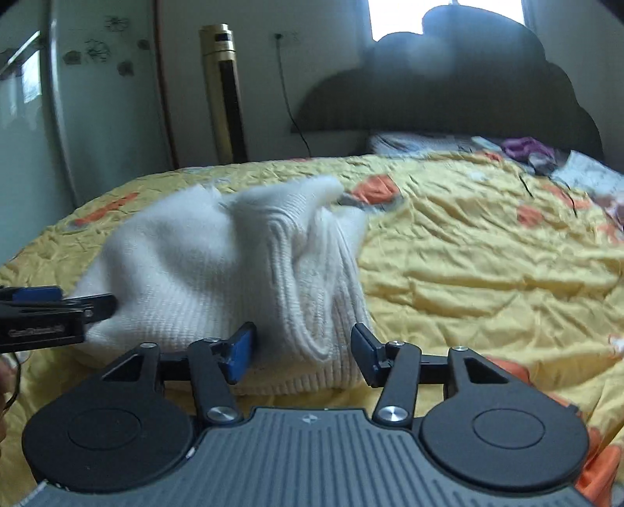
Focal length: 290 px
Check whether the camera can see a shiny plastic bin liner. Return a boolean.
false
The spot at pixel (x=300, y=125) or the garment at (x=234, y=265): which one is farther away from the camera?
Given the spot at pixel (x=300, y=125) and the garment at (x=234, y=265), the farther one from the lens is the spot at pixel (x=300, y=125).
